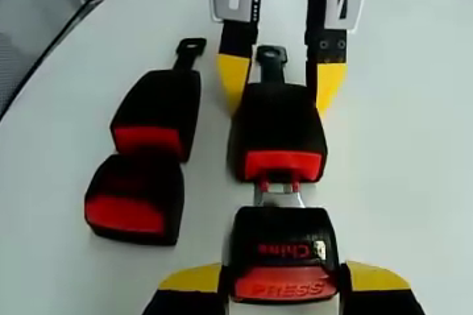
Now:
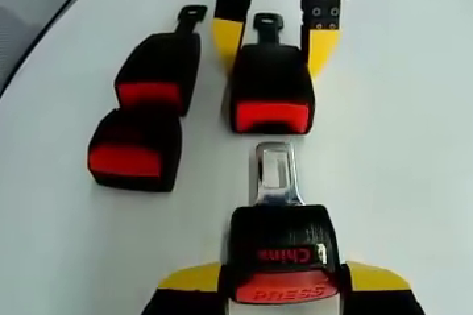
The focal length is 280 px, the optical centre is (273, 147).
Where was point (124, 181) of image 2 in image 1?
[124, 235]
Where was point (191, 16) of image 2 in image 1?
[190, 50]
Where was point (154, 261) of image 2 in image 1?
out of view
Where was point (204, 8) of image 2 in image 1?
[204, 41]
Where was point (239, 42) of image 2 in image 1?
[245, 81]
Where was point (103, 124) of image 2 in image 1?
[100, 172]
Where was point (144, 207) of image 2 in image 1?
[146, 261]
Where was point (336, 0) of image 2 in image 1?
[342, 32]
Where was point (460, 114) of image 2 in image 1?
[469, 146]
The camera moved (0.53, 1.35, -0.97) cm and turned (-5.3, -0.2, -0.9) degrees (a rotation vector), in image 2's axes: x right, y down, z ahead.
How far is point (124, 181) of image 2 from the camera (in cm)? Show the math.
Match in image 1: (124, 235)
Lens distortion: too large to triangulate
Depth by eye ~ 13.8 cm
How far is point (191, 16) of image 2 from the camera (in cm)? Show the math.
Match in image 1: (190, 50)
Lens distortion: too large to triangulate
Depth by eye ~ 25.0 cm
